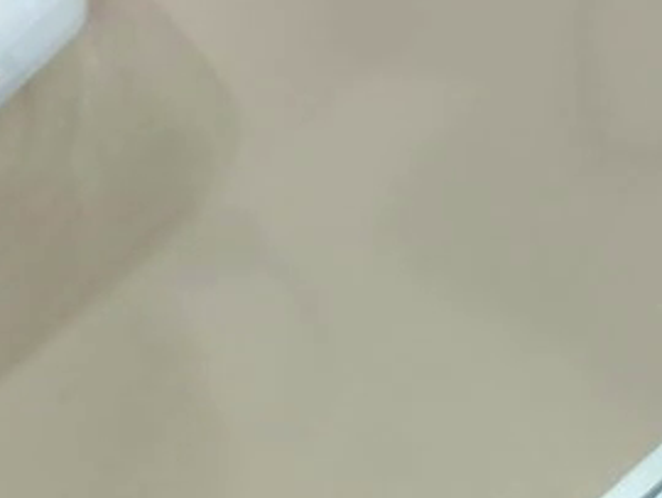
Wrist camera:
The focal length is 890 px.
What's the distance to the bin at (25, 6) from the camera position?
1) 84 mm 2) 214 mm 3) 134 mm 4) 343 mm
4

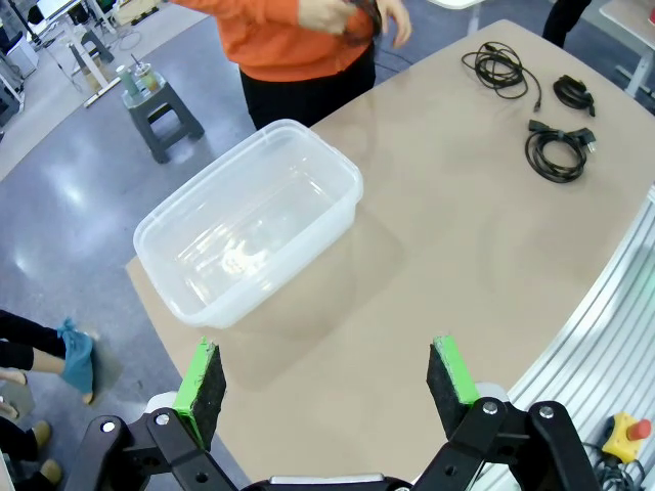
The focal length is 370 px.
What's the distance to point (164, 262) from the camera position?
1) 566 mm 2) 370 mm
1

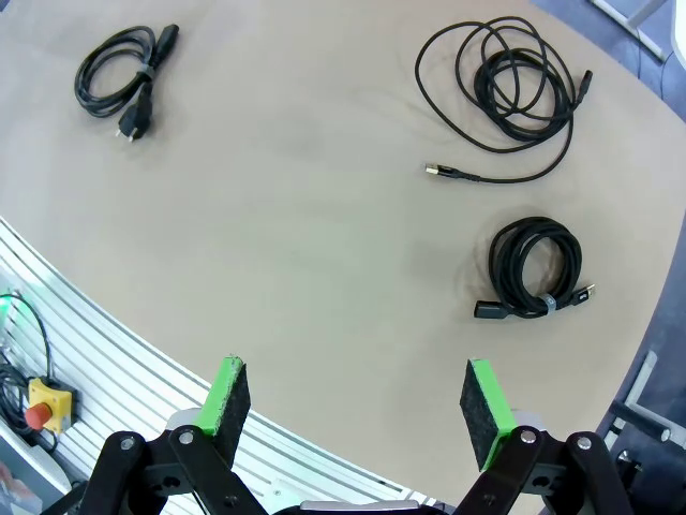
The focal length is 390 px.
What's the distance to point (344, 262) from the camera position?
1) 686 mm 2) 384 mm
2

